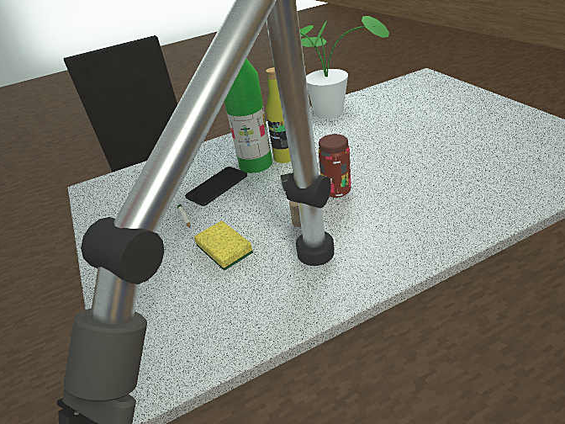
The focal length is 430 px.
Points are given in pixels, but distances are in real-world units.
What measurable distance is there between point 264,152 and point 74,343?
72.5cm

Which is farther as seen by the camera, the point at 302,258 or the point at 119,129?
the point at 119,129

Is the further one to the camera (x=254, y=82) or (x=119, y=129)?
(x=119, y=129)

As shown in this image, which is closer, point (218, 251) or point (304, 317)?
point (304, 317)

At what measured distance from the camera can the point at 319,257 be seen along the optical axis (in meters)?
0.785

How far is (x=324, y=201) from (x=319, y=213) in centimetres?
2.6

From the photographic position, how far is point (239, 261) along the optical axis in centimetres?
83.9

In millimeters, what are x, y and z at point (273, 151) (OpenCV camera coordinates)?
(-22, -155, 1106)

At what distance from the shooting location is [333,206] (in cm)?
94.0

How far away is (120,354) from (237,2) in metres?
0.392

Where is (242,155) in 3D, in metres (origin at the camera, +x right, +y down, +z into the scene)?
(-0.098, -0.139, 1.068)

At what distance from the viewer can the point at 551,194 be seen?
87.6cm

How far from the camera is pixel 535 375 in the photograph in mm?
1360

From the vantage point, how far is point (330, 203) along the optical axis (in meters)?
0.951

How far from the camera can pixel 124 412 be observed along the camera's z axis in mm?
420

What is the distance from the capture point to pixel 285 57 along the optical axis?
0.571m

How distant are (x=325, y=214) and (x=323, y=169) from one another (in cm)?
9.7
